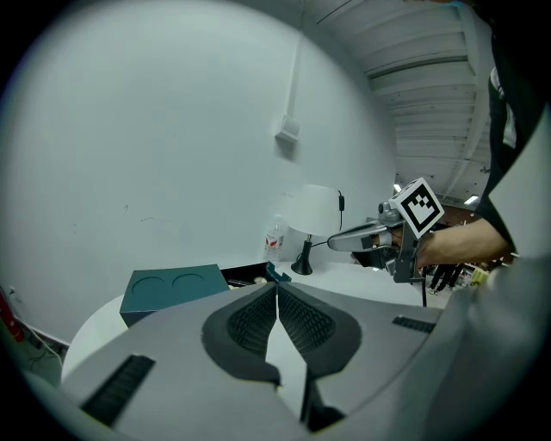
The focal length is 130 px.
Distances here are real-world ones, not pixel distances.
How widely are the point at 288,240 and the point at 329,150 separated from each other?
532 millimetres

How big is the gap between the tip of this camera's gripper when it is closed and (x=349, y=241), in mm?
143

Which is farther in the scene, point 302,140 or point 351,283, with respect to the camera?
point 302,140

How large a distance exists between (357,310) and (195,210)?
45.4cm

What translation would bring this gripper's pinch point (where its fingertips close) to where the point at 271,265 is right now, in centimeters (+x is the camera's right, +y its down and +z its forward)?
(-2.1, 12.3, 37.3)

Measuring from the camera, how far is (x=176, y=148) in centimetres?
30.9

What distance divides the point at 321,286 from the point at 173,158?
670mm

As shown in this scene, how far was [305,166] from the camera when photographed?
0.568 m

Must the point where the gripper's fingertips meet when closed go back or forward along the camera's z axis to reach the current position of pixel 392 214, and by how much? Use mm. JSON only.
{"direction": "forward", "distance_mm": 51}

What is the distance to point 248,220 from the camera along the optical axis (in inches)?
19.13

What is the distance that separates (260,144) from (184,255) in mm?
483

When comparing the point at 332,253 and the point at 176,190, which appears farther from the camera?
the point at 332,253

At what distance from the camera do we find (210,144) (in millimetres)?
359

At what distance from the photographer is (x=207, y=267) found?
0.345 metres

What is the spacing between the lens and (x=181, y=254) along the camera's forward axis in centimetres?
38.2

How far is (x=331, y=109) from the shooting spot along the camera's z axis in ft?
1.900

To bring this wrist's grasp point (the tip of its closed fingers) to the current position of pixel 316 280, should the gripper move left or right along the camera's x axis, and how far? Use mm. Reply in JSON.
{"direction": "right", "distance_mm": 161}

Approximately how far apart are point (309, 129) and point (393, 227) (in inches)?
23.04

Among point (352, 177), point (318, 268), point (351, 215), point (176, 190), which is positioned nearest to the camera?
point (176, 190)

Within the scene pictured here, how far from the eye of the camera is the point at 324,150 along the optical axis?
2.001ft

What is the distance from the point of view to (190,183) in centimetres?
35.8

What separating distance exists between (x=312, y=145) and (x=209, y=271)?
2.193 ft

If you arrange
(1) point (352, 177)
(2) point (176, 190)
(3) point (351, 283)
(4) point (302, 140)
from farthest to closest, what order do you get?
(1) point (352, 177)
(4) point (302, 140)
(3) point (351, 283)
(2) point (176, 190)

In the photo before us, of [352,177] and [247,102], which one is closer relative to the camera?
[247,102]

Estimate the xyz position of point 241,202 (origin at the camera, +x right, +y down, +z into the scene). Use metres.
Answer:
(-0.121, -0.062, 0.458)

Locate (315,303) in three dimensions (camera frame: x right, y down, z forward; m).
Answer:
(0.025, 0.052, 0.071)

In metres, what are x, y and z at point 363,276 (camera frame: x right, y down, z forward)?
(0.440, 0.283, 0.541)
